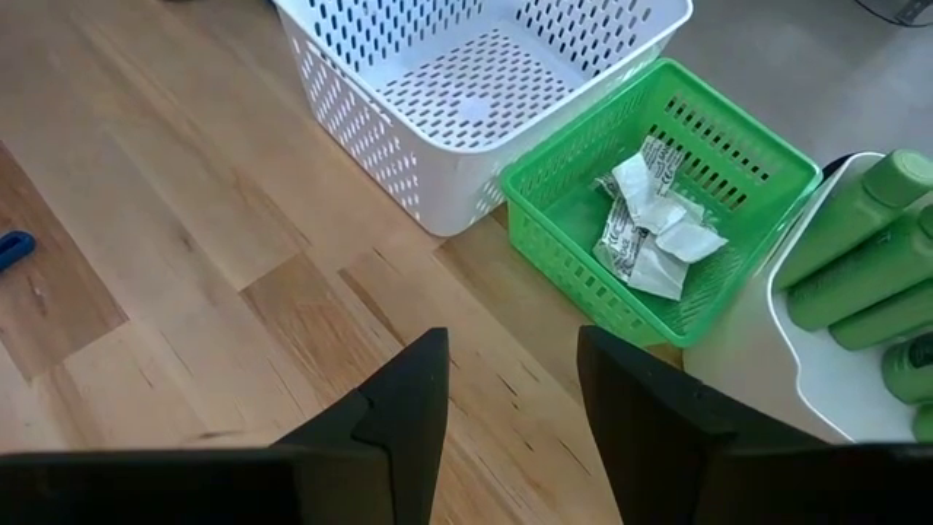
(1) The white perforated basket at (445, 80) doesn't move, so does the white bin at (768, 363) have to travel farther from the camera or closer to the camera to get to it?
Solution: farther
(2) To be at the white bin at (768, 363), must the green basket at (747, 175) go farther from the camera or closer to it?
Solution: closer
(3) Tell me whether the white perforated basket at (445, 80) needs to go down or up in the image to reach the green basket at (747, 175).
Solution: down
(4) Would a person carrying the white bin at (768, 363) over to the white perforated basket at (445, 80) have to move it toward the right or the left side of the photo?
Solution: left
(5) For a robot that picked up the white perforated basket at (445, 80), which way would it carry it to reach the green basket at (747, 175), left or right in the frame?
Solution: right
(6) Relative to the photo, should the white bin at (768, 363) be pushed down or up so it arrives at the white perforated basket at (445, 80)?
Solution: up
